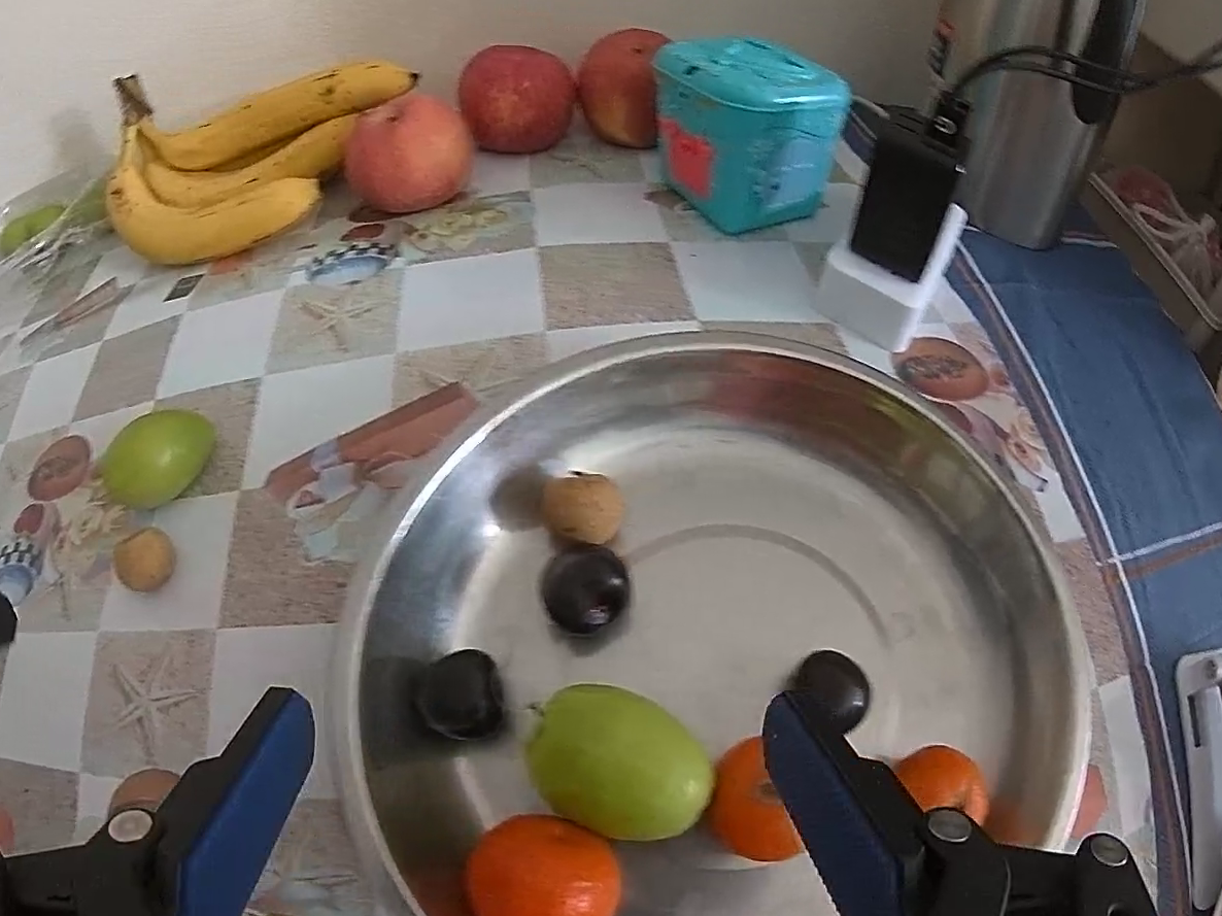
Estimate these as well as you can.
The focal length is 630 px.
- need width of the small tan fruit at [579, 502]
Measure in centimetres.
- The small tan fruit at [579, 502]: about 2.7 centimetres.
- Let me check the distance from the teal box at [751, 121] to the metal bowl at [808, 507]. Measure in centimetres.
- That's roughly 17.3 centimetres.
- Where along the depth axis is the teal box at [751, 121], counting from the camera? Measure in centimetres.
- About 22.6 centimetres from the camera.
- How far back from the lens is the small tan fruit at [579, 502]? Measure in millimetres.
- Approximately 200 millimetres.
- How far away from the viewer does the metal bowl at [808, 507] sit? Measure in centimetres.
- That's 21.3 centimetres.
